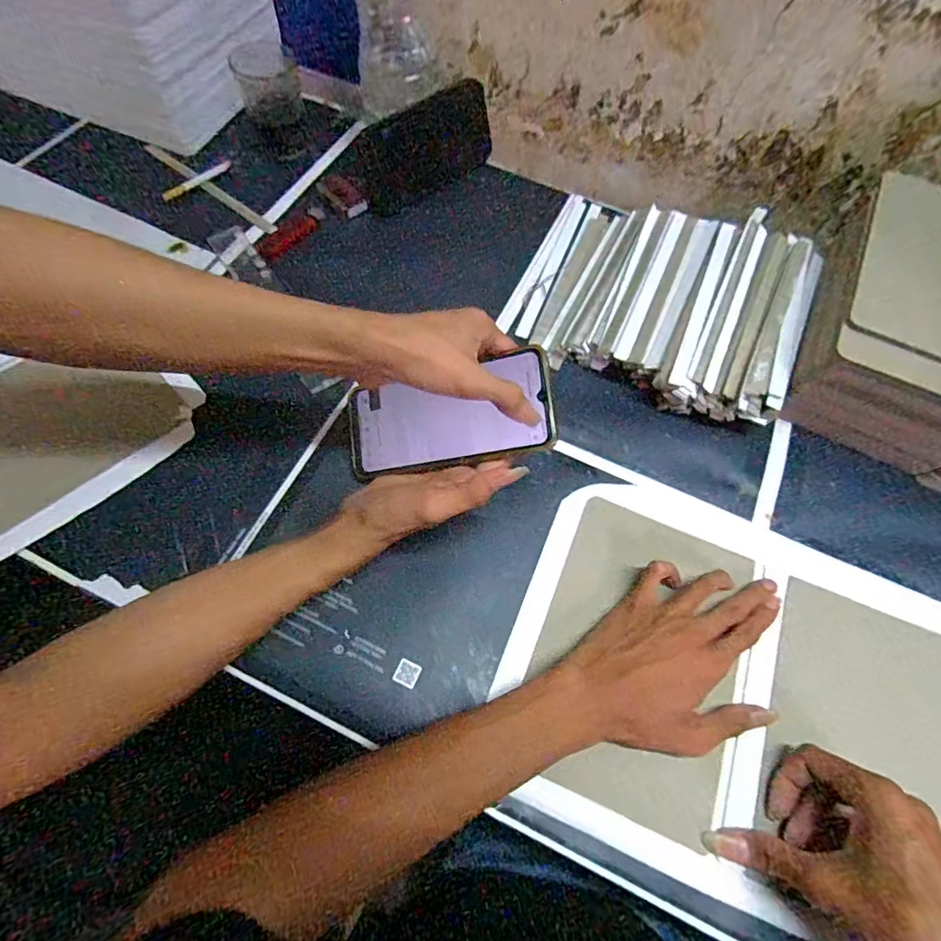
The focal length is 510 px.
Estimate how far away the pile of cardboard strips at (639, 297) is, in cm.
51.7
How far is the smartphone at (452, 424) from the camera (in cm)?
39.7
